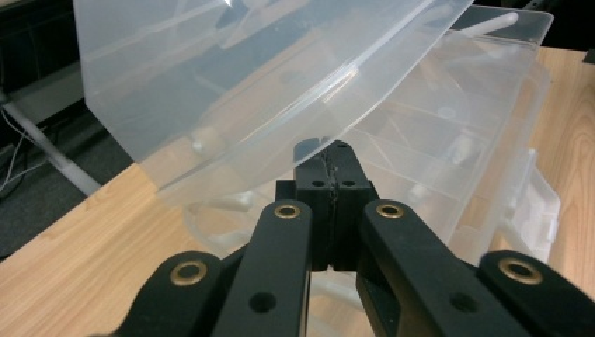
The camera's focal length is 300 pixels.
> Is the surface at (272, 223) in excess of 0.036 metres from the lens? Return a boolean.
True
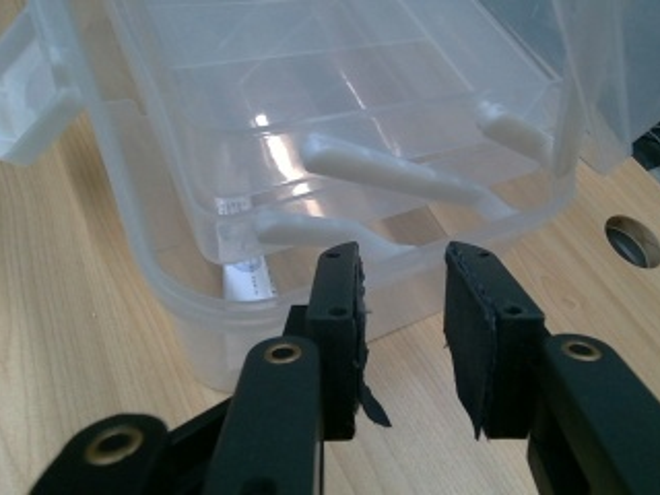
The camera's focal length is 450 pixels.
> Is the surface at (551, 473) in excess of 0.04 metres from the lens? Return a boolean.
True
